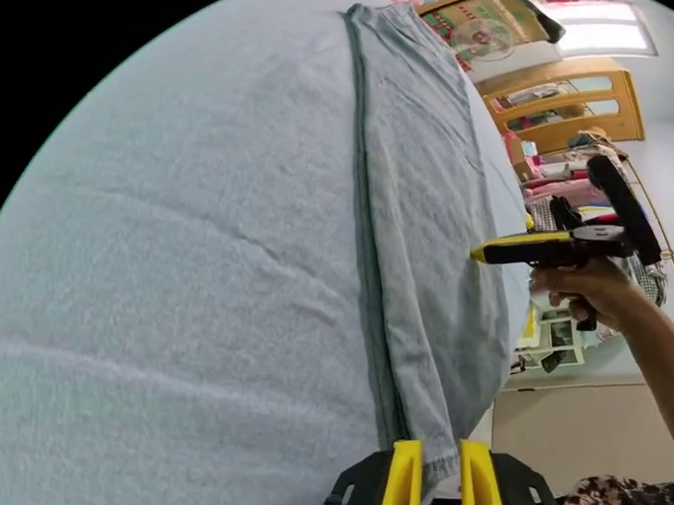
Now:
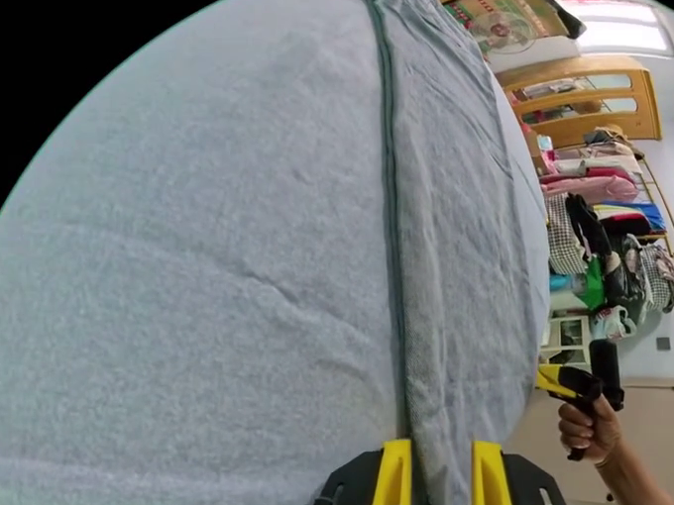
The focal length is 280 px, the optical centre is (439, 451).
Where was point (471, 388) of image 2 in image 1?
[441, 352]
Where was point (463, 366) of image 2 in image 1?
[431, 330]
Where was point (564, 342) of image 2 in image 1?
[555, 343]
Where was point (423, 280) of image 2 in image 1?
[387, 250]
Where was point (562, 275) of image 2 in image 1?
hidden
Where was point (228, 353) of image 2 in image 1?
[221, 290]
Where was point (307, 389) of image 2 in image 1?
[282, 325]
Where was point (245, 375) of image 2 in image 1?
[232, 308]
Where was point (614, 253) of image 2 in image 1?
hidden
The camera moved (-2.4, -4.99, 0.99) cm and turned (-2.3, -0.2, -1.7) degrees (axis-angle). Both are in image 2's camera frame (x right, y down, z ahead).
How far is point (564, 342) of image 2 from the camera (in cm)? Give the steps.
Same point in image 1: (555, 343)
Lens distortion: too large to triangulate
Depth by eye: about 176.1 cm
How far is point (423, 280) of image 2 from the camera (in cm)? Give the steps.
Same point in image 1: (387, 250)
Lens distortion: too large to triangulate
Depth by eye: about 16.3 cm
